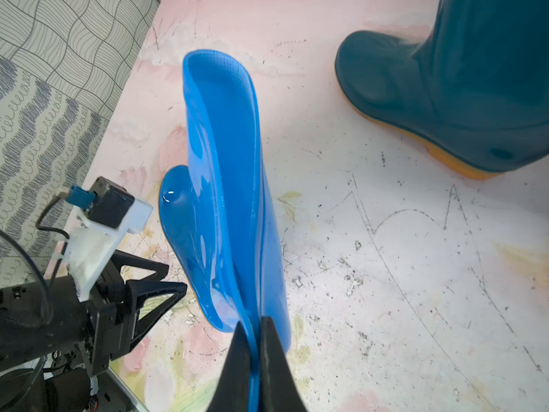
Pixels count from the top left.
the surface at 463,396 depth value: 25.4 cm
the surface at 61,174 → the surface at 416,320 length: 71.1 cm
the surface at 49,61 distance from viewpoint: 40.6 cm
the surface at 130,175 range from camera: 44.7 cm
